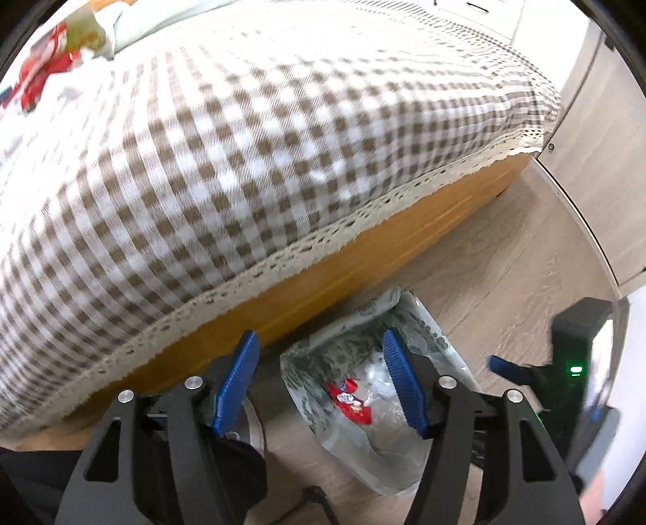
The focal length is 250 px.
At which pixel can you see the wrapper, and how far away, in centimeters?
(349,402), 43.9 centimeters

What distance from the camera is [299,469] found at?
40.4 cm

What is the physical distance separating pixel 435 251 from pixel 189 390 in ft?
2.037

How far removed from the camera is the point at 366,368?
0.462m

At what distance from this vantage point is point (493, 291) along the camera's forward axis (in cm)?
53.7

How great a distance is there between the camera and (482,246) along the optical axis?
23.46 inches

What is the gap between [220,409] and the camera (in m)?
0.068

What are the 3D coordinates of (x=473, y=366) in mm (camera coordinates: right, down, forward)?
(347, 219, 460)

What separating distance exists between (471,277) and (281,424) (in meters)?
0.568

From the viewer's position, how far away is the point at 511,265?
572 millimetres

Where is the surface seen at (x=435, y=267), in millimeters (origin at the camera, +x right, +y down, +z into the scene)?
(279, -8, 566)

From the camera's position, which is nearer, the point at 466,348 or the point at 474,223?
the point at 466,348

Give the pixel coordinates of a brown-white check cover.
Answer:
[242, 161]

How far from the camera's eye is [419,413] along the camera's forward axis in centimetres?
6.7

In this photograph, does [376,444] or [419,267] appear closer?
[376,444]

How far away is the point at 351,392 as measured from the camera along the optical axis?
17.55 inches

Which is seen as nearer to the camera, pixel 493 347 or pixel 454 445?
pixel 454 445

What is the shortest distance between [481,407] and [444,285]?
53.9 centimetres

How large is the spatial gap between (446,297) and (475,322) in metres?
0.100
